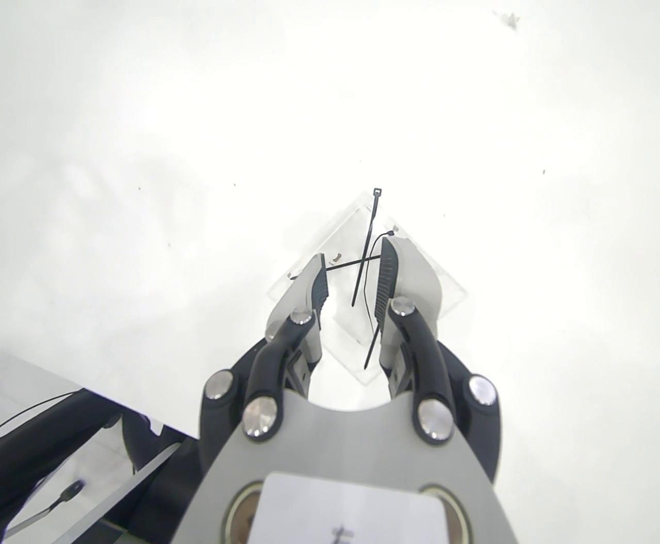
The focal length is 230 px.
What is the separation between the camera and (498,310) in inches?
7.23

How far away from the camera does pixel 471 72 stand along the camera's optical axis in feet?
0.538

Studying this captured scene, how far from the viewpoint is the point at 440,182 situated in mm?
174

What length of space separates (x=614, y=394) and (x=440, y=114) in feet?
0.875

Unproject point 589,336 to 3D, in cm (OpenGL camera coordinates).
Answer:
(19.1, -6.5, -18.3)

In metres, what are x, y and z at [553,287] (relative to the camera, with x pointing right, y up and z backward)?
(0.159, -0.026, -0.179)

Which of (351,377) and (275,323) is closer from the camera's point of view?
(275,323)

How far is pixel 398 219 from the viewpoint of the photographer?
0.586 feet

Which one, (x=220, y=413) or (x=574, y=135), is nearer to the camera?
(x=220, y=413)

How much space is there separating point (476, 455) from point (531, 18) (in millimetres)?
254

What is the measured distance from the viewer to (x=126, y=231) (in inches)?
7.47

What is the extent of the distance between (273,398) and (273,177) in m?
0.159

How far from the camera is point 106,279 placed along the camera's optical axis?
0.643ft

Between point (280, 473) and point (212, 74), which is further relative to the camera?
point (212, 74)

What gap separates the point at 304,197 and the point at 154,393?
0.732 ft

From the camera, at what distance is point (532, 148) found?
168 millimetres

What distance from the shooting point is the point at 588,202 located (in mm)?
171
